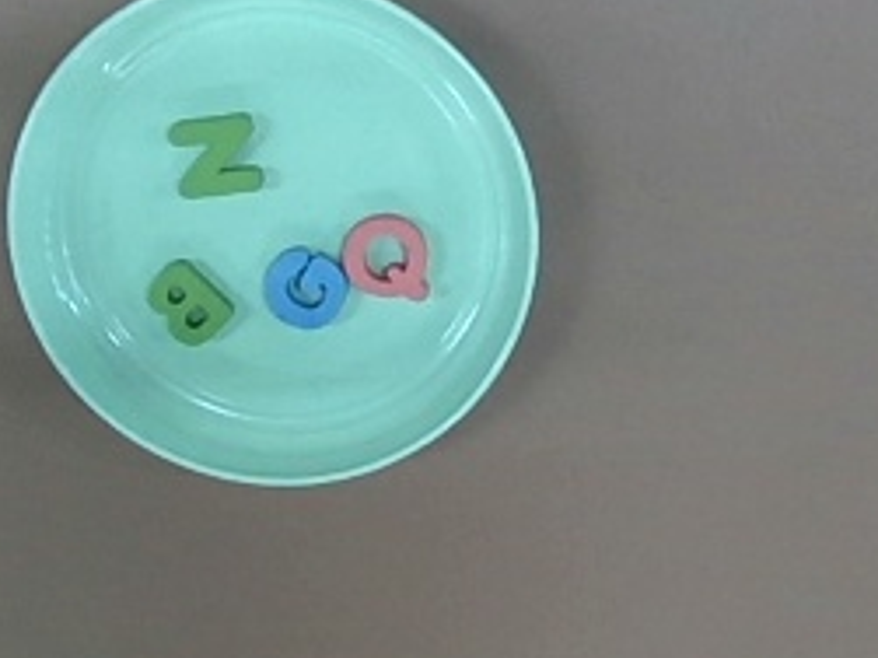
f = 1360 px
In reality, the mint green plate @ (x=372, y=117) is 0.197 m wide.
